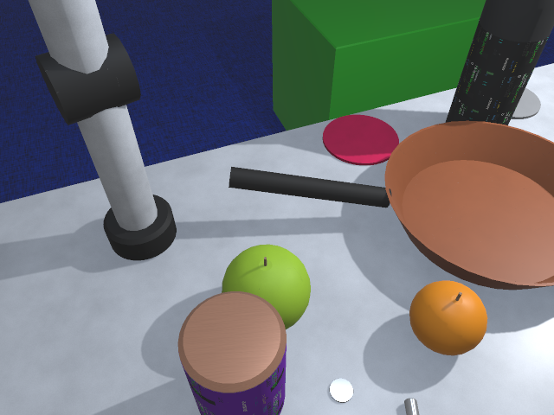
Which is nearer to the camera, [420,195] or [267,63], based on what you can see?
[420,195]

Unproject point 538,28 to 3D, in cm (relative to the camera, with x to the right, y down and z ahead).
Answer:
(27.5, -18.7, 48.6)

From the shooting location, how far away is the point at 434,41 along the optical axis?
1511 mm

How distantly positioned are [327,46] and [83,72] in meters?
1.207

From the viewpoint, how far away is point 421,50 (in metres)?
1.519

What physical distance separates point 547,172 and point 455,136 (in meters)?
0.113

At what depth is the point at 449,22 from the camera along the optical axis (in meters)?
1.494

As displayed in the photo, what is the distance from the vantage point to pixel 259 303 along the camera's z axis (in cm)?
33.0

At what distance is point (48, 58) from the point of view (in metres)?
0.334

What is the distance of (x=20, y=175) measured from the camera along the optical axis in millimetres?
1872

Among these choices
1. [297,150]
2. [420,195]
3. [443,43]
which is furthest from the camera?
[443,43]

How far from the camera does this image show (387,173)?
20.18 inches

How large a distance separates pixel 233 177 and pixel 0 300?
26.0 centimetres

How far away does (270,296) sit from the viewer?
38.3cm

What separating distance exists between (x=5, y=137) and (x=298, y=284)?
206.8 cm

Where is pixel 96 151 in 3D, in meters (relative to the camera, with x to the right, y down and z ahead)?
(-0.153, -0.047, 0.394)

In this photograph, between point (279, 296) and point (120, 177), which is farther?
point (120, 177)
